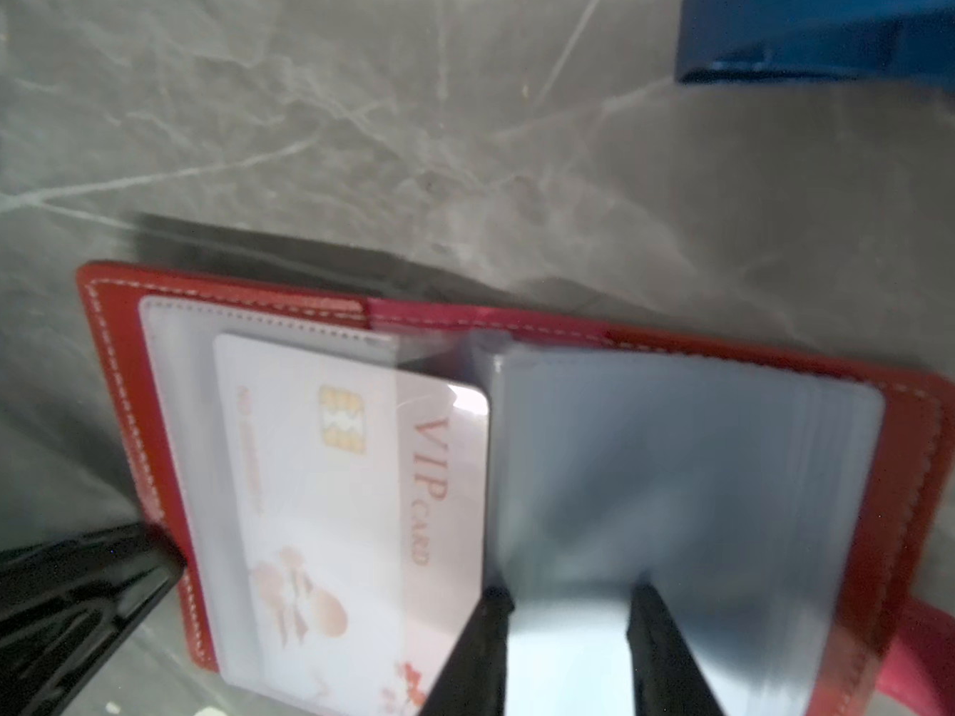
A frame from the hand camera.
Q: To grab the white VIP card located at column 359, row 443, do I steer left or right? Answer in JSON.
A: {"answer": "left"}
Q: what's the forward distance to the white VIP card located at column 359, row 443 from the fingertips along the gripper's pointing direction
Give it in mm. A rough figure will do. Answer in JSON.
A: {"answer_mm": 12}
